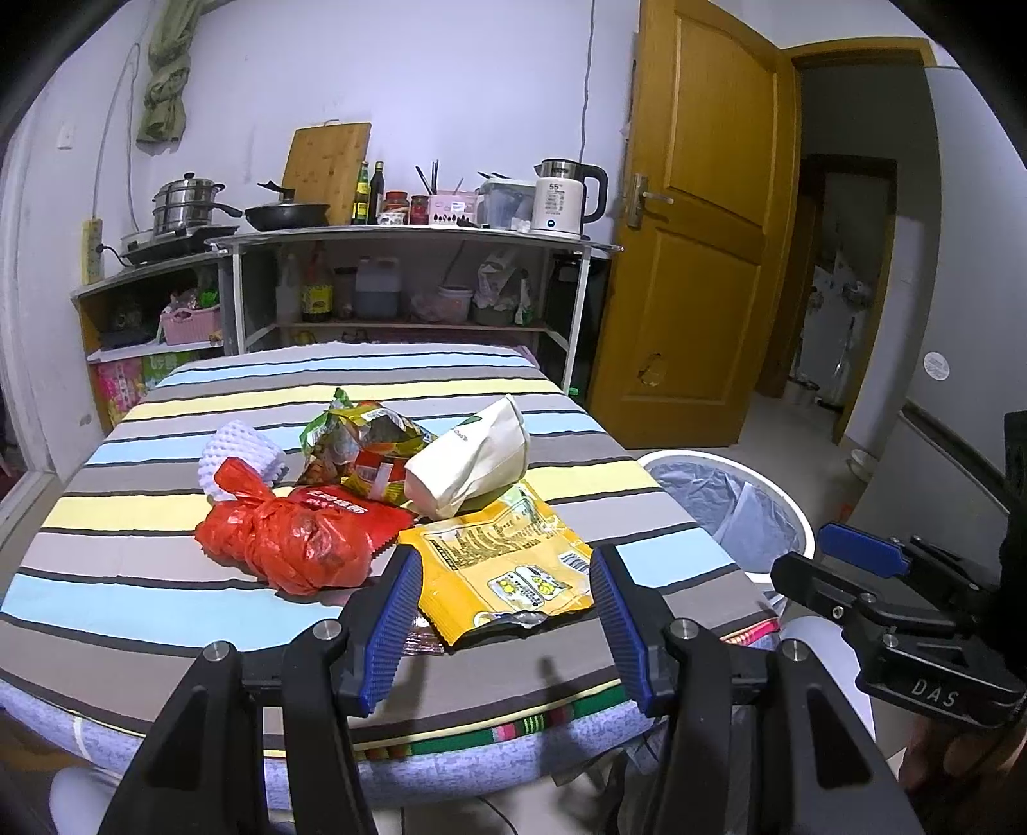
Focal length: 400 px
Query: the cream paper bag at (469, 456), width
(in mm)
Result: 50 mm
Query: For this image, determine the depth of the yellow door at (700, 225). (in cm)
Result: 106.8 cm
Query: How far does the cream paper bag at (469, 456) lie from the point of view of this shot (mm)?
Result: 245 mm
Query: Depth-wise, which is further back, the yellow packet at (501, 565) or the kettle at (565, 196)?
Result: The kettle
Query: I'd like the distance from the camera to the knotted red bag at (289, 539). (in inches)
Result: 6.9 in
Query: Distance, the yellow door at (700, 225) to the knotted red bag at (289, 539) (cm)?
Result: 142.3 cm
